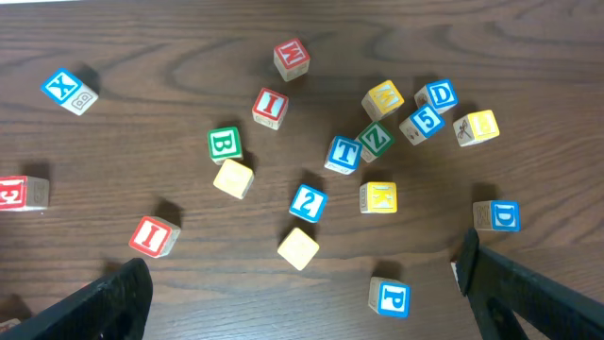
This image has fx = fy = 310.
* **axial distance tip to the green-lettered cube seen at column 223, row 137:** 0.223m
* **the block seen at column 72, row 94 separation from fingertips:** 0.329m
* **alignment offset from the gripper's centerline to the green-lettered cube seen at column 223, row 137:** 0.078m left, 0.029m down
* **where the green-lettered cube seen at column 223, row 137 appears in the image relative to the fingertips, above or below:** above
